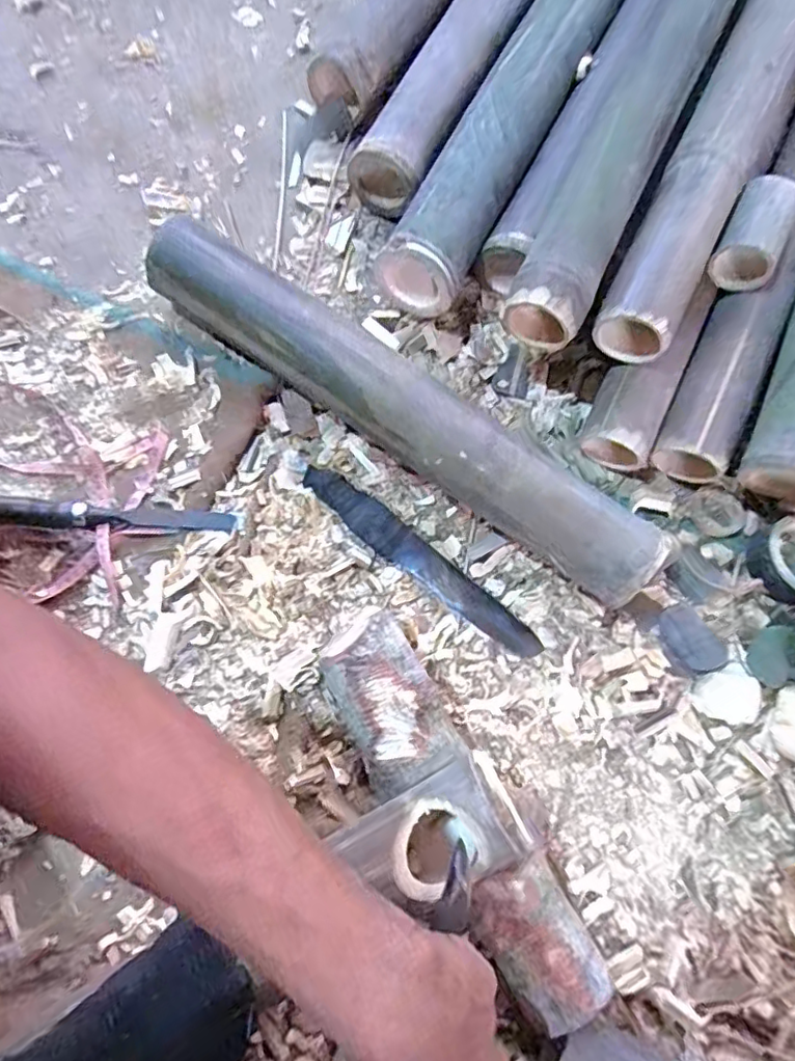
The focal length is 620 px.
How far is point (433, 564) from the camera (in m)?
0.543
